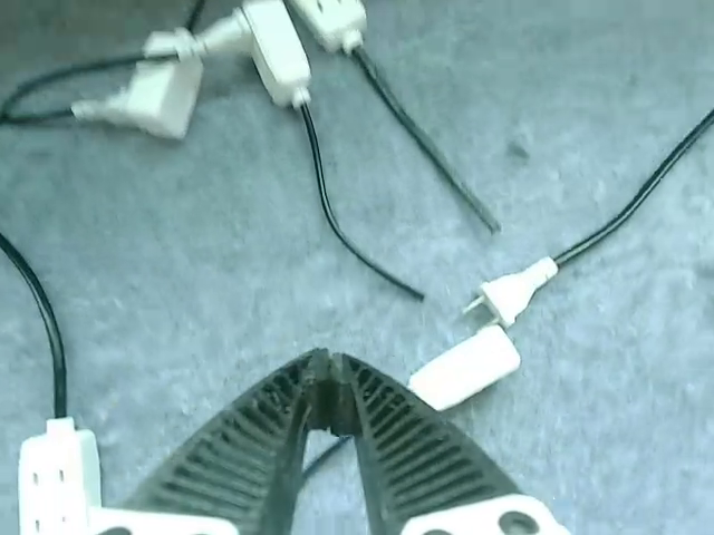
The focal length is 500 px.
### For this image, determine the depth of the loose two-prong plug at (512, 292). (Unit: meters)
~0.246 m

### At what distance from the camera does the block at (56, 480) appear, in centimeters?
~23.4 cm

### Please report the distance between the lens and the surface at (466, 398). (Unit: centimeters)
~24.5 cm

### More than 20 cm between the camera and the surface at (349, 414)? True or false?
false

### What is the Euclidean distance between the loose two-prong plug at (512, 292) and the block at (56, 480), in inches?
~9.2 in

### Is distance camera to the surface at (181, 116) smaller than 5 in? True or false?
false

